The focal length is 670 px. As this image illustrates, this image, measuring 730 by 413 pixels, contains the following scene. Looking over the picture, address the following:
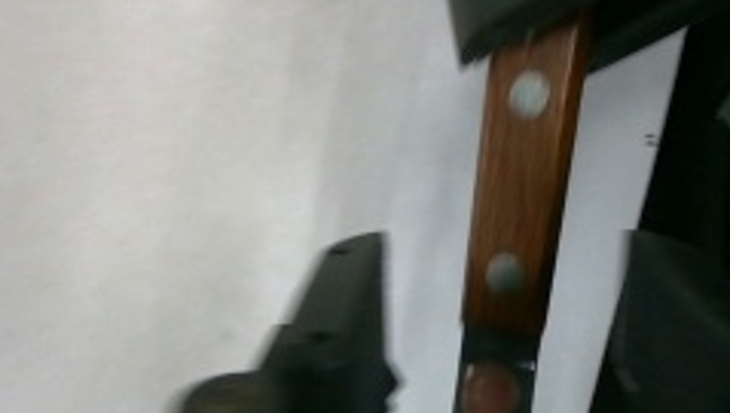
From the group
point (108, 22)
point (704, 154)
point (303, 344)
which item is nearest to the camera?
point (303, 344)

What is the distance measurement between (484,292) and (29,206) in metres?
0.106

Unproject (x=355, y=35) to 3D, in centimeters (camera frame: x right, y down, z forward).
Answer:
(-0.2, -3.6, 14.5)

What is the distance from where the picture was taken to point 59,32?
14.5 centimetres

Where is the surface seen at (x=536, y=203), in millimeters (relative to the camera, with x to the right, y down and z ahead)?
(22, 0, 85)

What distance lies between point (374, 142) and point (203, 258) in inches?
1.78

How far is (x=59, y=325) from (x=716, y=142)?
0.188m

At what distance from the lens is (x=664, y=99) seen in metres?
0.146

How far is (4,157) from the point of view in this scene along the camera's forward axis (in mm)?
148

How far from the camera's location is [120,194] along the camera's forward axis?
0.149 meters

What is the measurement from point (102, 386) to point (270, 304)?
0.041m

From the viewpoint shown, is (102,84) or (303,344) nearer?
(303,344)

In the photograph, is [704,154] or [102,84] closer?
[102,84]

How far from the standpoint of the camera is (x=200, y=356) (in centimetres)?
15.3

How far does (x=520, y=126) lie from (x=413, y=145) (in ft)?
0.210

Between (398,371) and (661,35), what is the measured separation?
93 millimetres

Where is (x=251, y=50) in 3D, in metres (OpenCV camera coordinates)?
(-0.023, -0.033, 0.145)

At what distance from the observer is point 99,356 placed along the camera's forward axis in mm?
153

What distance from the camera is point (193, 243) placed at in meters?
0.150

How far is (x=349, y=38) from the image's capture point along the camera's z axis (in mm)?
145

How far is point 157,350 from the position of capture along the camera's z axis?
15.3 centimetres

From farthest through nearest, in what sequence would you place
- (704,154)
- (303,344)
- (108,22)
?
(704,154)
(108,22)
(303,344)
